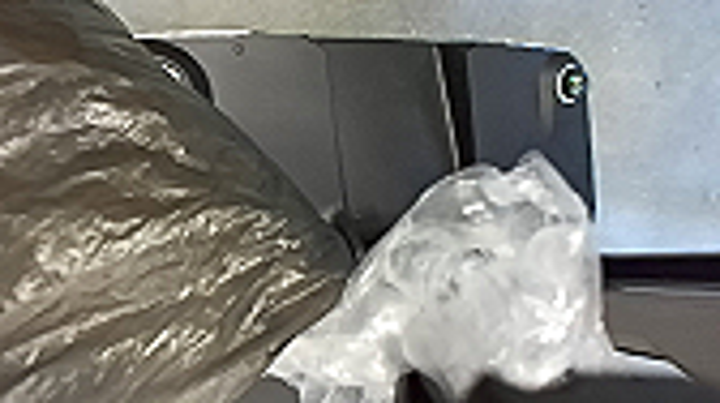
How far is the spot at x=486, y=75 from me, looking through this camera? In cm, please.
51.5 cm
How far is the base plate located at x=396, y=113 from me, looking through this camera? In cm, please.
50.5 cm
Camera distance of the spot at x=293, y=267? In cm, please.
13.5 cm
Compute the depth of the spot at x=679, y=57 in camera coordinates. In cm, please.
118.5 cm
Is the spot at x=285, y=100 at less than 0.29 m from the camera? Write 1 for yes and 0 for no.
0
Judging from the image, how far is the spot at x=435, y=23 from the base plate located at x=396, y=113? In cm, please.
40.5 cm
